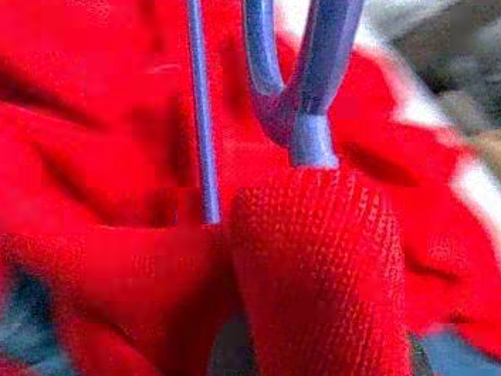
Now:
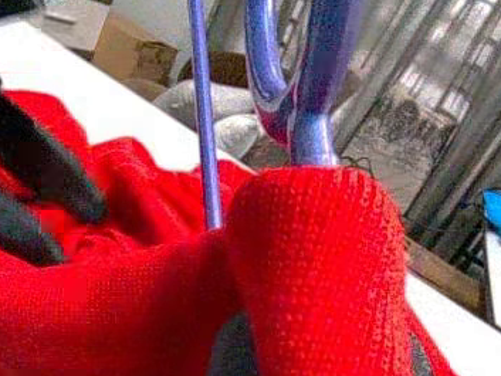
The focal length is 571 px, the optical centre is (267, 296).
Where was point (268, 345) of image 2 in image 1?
on the gripper
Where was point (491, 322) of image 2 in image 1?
out of view
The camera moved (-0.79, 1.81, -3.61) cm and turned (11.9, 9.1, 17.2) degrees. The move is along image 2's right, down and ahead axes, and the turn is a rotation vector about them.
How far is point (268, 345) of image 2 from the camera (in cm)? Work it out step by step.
Match in image 1: it moves with the camera, so can't triangulate
Estimated depth: about 6.0 cm
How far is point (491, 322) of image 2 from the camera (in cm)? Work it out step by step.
Match in image 1: out of view, so can't triangulate
Estimated depth: about 82.7 cm
